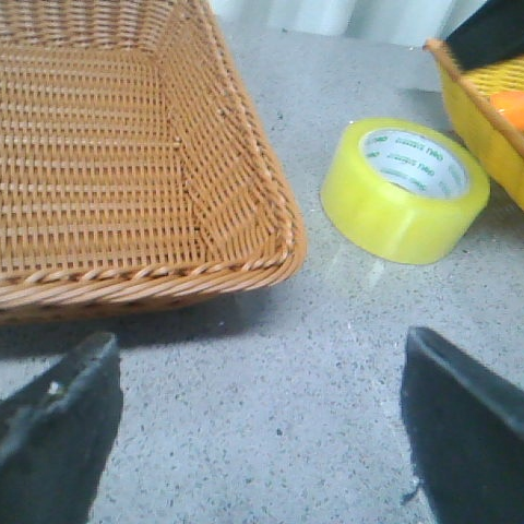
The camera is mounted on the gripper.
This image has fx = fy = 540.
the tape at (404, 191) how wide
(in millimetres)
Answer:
Something like 103 mm.
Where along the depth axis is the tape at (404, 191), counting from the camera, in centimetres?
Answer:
34.7 cm from the camera.
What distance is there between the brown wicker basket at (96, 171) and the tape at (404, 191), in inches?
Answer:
It comes to 7.8 in.
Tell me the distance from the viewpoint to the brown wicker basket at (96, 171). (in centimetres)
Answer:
Around 34.8 cm.
